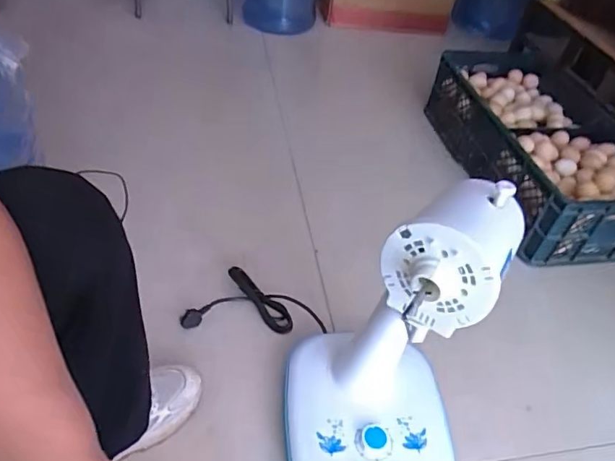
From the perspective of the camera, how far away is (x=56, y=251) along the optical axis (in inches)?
16.79

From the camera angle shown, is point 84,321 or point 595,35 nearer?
point 84,321

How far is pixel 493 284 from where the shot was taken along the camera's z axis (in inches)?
18.19

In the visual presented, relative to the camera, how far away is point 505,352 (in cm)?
87.7

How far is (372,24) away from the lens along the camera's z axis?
1.881m

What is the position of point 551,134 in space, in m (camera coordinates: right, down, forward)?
(0.596, -0.236, 1.211)

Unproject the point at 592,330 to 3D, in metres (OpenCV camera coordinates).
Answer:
(0.544, 0.191, 0.946)

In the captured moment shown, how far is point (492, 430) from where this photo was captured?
79.8 cm

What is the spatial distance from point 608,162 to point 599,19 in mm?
389

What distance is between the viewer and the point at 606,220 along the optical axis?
0.985 metres

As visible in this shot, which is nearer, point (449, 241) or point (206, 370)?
point (449, 241)

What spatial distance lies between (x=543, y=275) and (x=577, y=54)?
2.337ft

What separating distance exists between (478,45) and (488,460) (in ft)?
4.598

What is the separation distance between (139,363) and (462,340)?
58.2 centimetres

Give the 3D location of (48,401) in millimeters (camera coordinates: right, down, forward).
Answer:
(-137, 91, 269)

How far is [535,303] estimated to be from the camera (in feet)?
3.167

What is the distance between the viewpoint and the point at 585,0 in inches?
48.68

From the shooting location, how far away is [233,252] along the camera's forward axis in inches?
39.85

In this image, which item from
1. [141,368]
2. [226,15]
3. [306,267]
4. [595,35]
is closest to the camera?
[141,368]

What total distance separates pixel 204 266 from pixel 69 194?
60.7cm

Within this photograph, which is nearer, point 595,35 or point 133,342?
point 133,342

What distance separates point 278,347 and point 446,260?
0.467 m

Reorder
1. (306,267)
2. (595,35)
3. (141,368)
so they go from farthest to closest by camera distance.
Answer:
(595,35)
(306,267)
(141,368)
